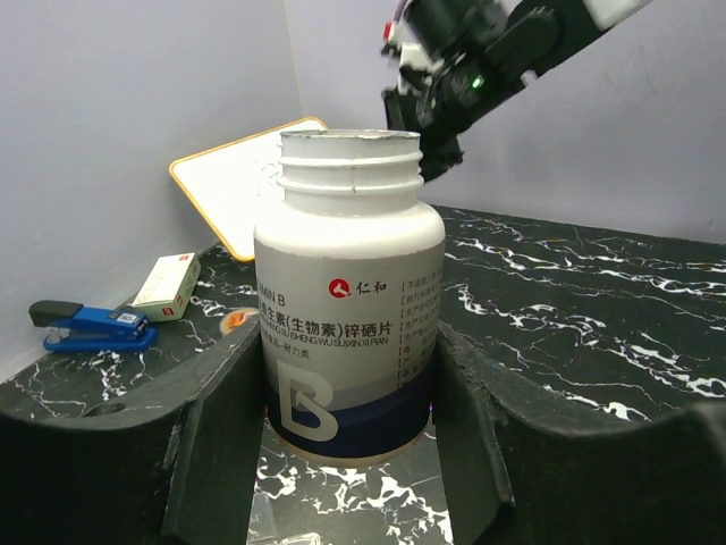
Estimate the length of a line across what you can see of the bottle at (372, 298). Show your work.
True span: about 4.6 cm
Edges: (259, 298), (439, 298)
Apparent span = 439 - 259 = 180 px
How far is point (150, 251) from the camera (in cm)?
68.9
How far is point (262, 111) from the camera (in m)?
0.813
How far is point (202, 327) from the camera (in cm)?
55.7
